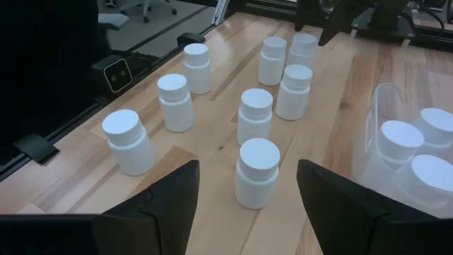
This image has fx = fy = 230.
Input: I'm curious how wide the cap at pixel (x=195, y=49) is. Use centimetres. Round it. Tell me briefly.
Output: 3 cm wide.
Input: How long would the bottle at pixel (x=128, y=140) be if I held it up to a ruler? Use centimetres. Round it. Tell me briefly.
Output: Maybe 8 cm.
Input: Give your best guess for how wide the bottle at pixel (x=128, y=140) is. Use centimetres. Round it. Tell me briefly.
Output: 4 cm
